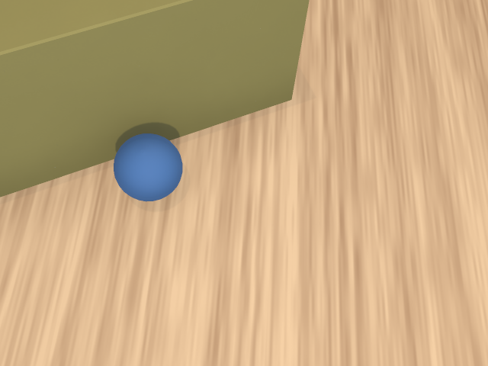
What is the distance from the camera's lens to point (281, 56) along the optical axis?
0.780 ft

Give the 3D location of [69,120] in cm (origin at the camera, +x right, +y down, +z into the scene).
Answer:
(-8.1, -2.9, 21.9)

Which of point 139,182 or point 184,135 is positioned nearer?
point 139,182

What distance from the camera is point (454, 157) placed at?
265 mm

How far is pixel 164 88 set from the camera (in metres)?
0.23

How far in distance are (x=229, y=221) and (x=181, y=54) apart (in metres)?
0.09

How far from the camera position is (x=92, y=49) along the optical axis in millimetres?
186

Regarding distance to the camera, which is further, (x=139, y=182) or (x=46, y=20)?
(x=139, y=182)

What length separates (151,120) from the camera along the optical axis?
0.24 meters

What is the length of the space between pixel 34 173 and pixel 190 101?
0.293 feet

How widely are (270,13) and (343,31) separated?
0.365ft

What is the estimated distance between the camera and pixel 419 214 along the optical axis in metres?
0.25

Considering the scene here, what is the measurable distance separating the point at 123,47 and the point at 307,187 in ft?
0.40

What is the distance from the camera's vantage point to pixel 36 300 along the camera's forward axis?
0.23 metres

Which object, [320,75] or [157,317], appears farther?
[320,75]

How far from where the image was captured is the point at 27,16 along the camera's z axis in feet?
0.59

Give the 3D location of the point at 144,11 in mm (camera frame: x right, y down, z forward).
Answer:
(-38, -66, 180)

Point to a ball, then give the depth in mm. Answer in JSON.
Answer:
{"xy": [148, 167], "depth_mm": 224}
